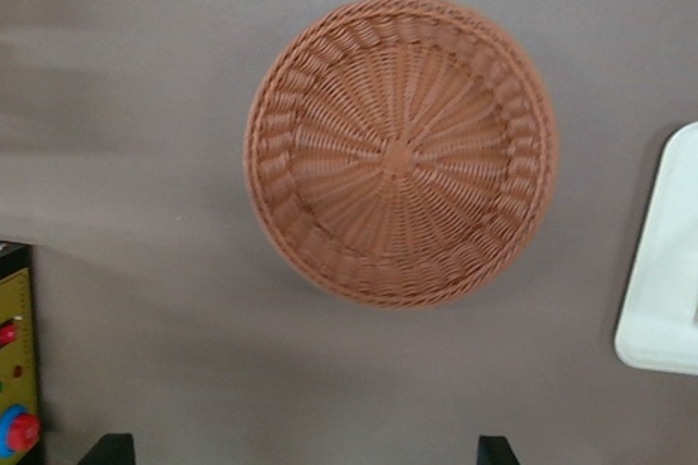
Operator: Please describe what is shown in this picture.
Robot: The picture shows a round, brown woven basket on a plain grey surface, with part of a white object with rounded corners at the right, part of a yellow and black object with red and blue details at the left, and two dark gripper fingertips at the bottom edge.
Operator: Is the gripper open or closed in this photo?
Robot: The gripper is open, as its two fingers are spread well apart.
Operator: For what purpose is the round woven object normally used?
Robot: Holding or serving items such as bread or fruit.
Operator: Calculate the gripper-frame translation, excluding approach, that aligns the gripper with the basket at (401, 150). Answer in mm. Digits only. Positive means right and up.
Robot: [62, 90]
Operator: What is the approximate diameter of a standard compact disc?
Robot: A standard compact disc is approximately 12 centimetres in diameter.
